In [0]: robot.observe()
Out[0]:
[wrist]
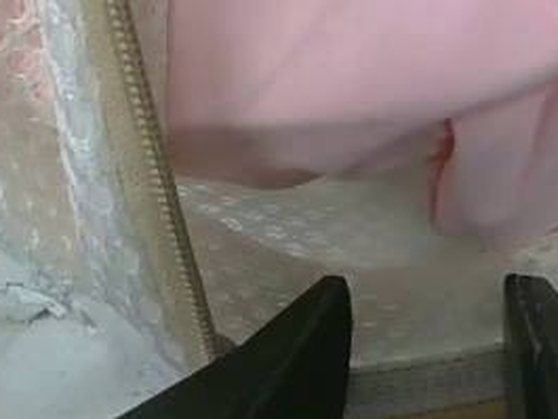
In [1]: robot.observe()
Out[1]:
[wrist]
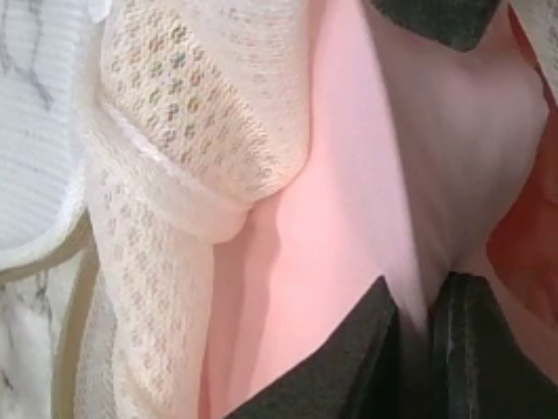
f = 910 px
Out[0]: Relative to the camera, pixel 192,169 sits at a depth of 14.5 cm.
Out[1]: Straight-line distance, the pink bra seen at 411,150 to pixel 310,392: 4.8 cm.
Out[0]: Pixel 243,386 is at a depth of 9.8 cm.
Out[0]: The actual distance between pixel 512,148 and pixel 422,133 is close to 1.4 cm.
